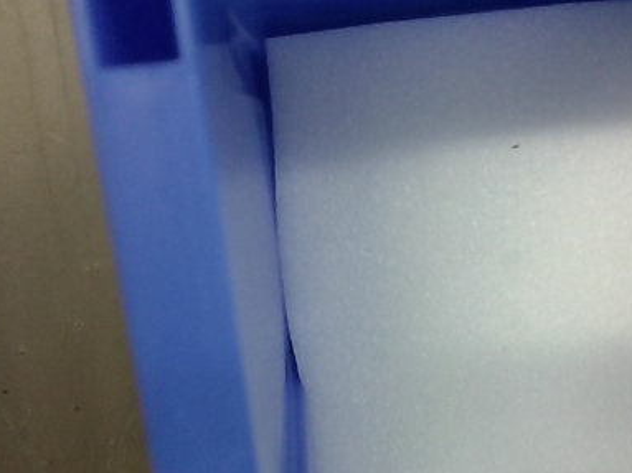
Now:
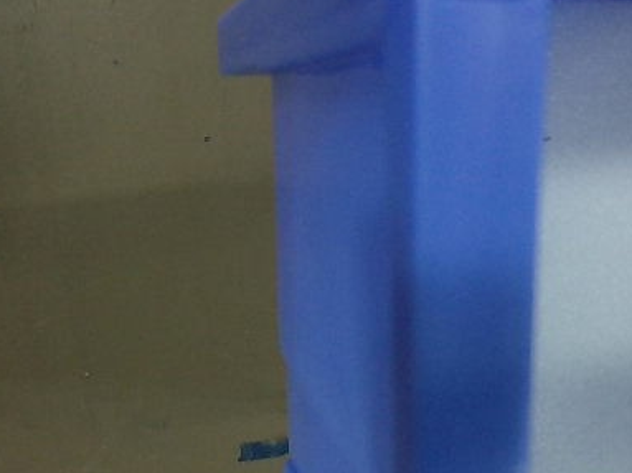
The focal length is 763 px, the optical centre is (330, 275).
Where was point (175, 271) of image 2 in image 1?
out of view
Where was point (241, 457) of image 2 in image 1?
out of view
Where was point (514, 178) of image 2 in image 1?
moved
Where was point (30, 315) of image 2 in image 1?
out of view
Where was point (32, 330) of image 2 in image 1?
out of view
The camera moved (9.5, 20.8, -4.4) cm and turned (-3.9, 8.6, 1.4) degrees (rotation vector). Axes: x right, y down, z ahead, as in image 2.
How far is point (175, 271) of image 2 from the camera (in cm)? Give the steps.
Match in image 1: out of view, so can't triangulate
Depth ≈ 34.0 cm
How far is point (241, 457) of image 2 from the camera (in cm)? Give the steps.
Match in image 1: out of view, so can't triangulate
Depth ≈ 36.7 cm
